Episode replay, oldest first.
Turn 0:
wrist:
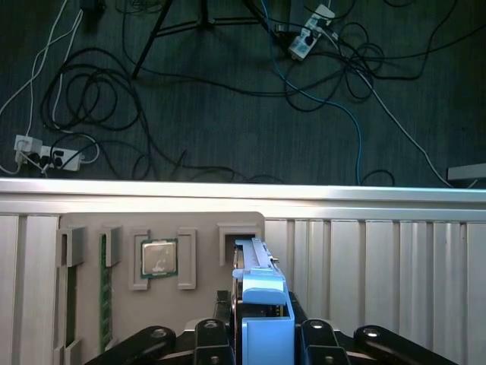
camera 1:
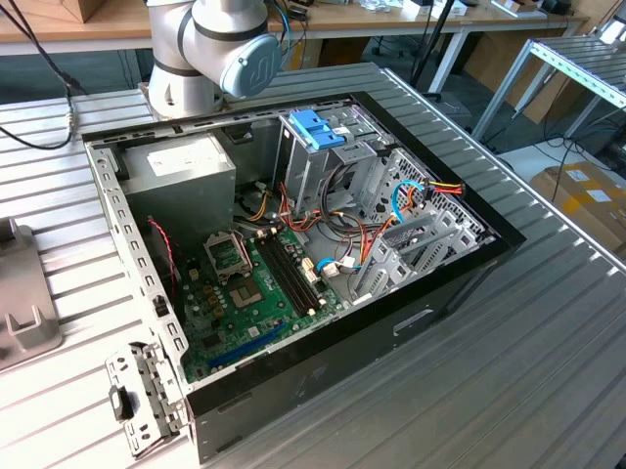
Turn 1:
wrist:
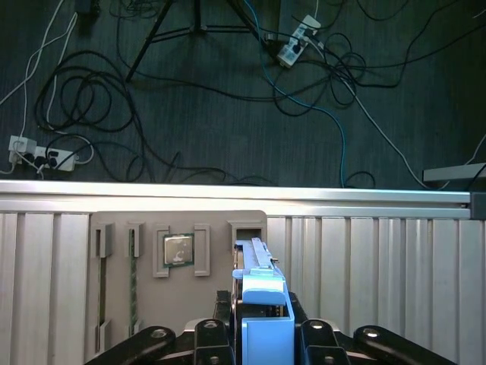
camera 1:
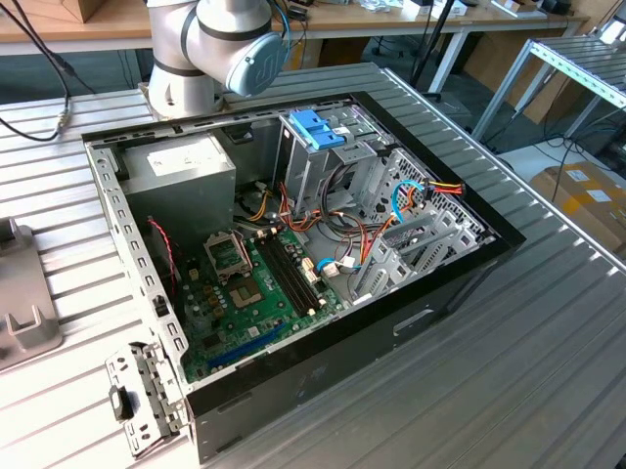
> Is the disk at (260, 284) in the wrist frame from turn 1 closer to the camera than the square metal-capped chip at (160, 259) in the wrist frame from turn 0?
Yes.
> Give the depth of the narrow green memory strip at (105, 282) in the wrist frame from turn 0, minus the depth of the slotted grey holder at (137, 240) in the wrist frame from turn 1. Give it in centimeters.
-5.0 centimeters.
